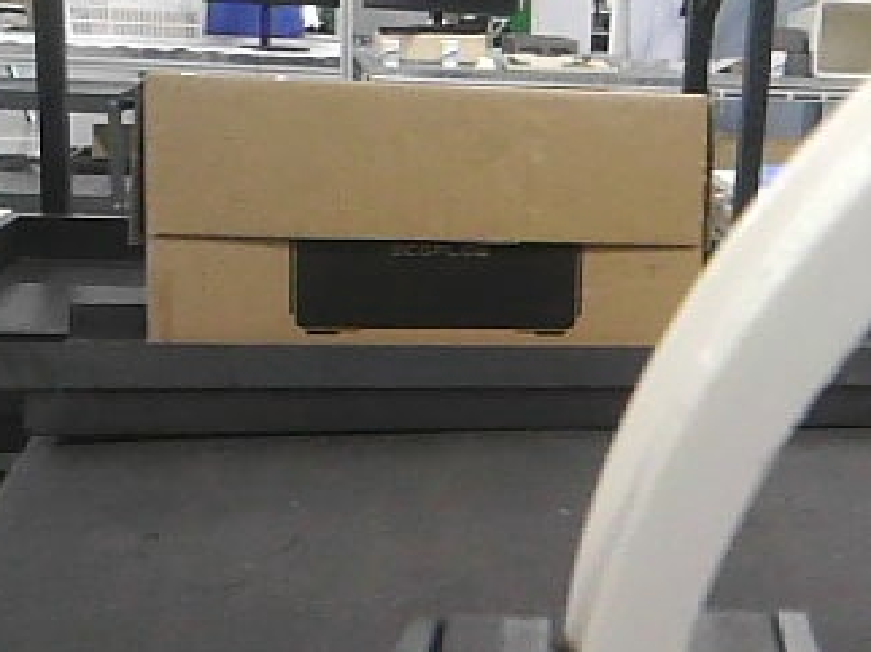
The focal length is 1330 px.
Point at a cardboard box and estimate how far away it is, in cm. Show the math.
Pixel: (376, 214)
Opposite edges: (148, 208), (703, 216)
Span in the image = sqrt((703 - 148)**2 + (216 - 208)**2) = 555 px
True span ~ 44.1 cm
Depth = focal length * true span / span in the image = 1330 * 44.1 / 555 = 105.7 cm
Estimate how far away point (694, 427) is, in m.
0.084
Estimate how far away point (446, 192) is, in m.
1.064
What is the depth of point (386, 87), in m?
1.038
